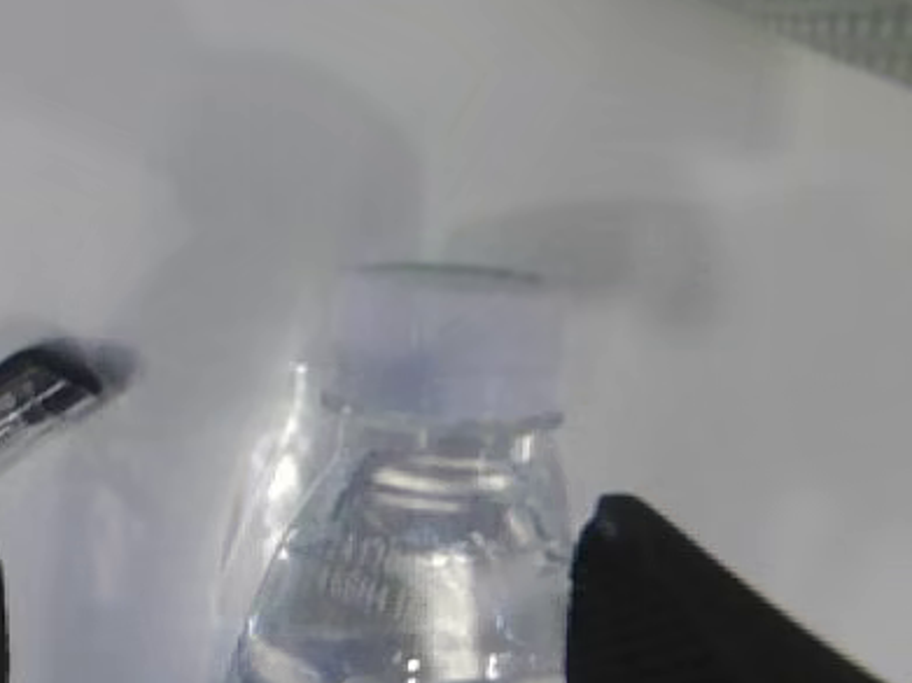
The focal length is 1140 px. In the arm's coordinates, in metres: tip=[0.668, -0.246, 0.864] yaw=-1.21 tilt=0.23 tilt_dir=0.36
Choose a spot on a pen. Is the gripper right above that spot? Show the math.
Pen: pixel (43, 388)
Spot straight below the gripper: (276, 365)
Error right in the picture ~ -0.037 m
Error up in the picture ~ -0.001 m
Picture right, in the arm's axes = (cos(yaw), sin(yaw)) = (cos(-1.21), sin(-1.21)) = (0.353, -0.936)
Picture up, in the arm's axes = (-sin(yaw), cos(yaw)) = (0.936, 0.353)
Move = error right * picture right + error up * picture up = -0.037 * (0.353, -0.936) + (-0.001) * (0.936, 0.353) = (-0.014, 0.034) m
Target = tip + move = (0.668, -0.246) + (-0.014, 0.034) = (0.654, -0.212) m
Distance to move = sqrt((-0.014)**2 + 0.034**2) = 0.037 m
Lined up (within 0.02 m)? 0.037 >= 0.02, so no
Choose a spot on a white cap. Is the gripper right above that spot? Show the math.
White cap: pixel (425, 341)
Spot straight below the gripper: (276, 365)
Error right in the picture ~ 0.019 m
Error up in the picture ~ 0.013 m
Picture right, in the arm's axes = (cos(yaw), sin(yaw)) = (cos(-1.21), sin(-1.21)) = (0.353, -0.936)
Picture up, in the arm's axes = (-sin(yaw), cos(yaw)) = (0.936, 0.353)
Move = error right * picture right + error up * picture up = 0.019 * (0.353, -0.936) + 0.013 * (0.936, 0.353) = (0.019, -0.013) m
Target = tip + move = (0.668, -0.246) + (0.019, -0.013) = (0.687, -0.259) m
Distance to move = sqrt(0.019**2 + (-0.013)**2) = 0.023 m
Lined up (within 0.02 m)? 0.023 >= 0.02, so no
